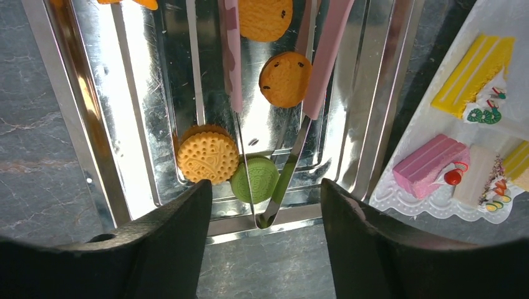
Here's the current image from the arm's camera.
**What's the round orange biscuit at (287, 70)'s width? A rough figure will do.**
38 mm.

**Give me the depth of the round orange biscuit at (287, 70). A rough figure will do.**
201 mm.

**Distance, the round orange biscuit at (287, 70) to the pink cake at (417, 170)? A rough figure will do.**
169 mm.

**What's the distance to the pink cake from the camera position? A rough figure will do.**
266 mm.

